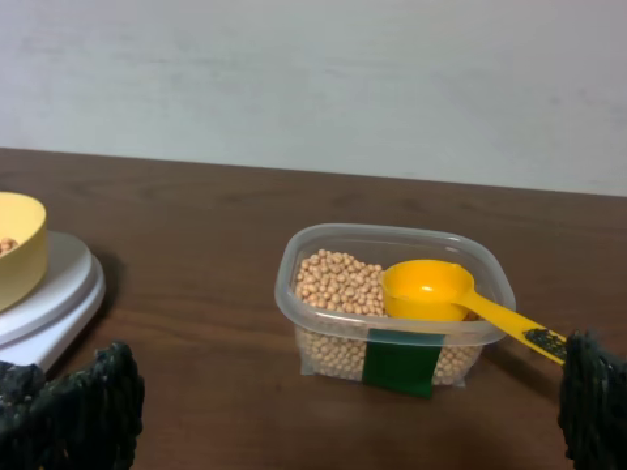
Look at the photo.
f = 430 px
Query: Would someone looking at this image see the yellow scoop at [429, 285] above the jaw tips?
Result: Yes
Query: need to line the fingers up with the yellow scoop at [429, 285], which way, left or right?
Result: Right
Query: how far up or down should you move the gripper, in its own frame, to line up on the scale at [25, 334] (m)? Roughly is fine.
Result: Down 0.11 meters
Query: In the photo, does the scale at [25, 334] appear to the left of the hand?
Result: Yes
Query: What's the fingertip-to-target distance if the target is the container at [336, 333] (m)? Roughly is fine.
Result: About 0.16 meters
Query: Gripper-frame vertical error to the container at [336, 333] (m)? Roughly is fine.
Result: Down 0.09 meters
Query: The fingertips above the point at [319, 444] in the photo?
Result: Yes
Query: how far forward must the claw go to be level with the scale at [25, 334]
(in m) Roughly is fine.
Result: About 0.16 meters
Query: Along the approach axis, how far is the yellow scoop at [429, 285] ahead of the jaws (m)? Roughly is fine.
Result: About 0.19 meters
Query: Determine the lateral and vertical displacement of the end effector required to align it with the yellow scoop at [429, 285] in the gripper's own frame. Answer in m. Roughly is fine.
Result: Right 0.06 meters, down 0.09 meters
